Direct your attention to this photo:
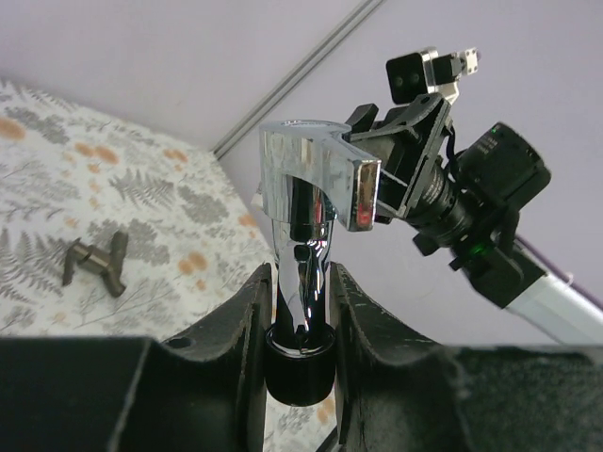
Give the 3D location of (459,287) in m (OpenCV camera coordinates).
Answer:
(0.326, 0.130, 0.787)

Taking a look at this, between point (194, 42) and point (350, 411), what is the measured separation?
767 mm

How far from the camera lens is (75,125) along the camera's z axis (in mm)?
611

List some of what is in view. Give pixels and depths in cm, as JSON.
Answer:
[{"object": "faucet", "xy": [311, 188], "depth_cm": 11.2}]

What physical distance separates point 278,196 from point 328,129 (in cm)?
2.7

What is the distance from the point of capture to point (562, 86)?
713 mm

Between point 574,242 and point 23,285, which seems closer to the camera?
point 23,285

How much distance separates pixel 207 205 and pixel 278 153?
71.1 cm

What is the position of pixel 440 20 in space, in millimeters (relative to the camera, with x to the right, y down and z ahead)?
(296, -460, 812)

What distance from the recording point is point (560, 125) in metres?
0.713

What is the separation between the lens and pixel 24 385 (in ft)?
0.103

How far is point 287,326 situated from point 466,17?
2.959 feet

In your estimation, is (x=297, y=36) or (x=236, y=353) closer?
(x=236, y=353)

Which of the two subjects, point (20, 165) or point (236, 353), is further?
point (20, 165)

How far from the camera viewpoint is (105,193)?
0.568m

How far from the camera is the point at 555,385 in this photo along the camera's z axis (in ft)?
0.103

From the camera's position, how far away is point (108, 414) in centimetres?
3.1

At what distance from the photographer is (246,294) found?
0.362ft
